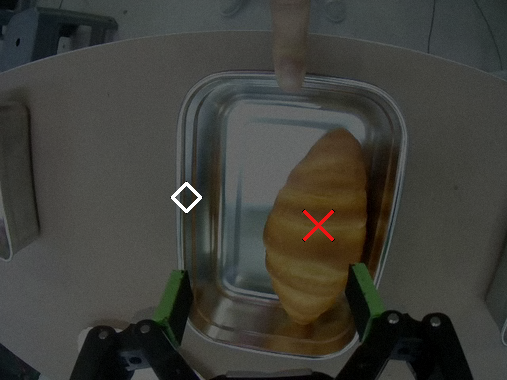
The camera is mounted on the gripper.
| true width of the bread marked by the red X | 65 mm |
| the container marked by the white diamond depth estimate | 172 mm |
